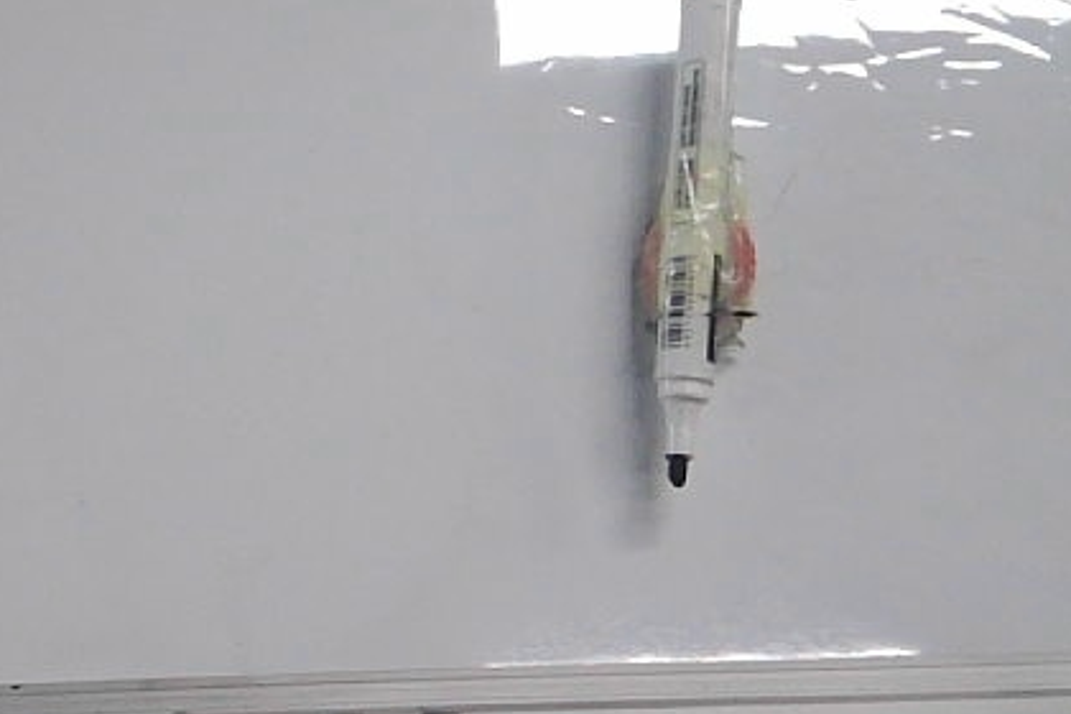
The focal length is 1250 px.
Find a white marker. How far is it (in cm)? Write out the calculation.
Location: (692, 218)
Opposite edges: (658, 222), (727, 225)
Size in pixels = √((727 - 658)² + (225 - 222)²) = 69 px
Real size ≈ 1.8 cm
Depth = focal length · real size / size in pixels = 1250 · 1.8 / 69 = 32.6 cm
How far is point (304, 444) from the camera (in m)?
0.325
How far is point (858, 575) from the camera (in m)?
0.318
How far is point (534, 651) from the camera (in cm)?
31.4
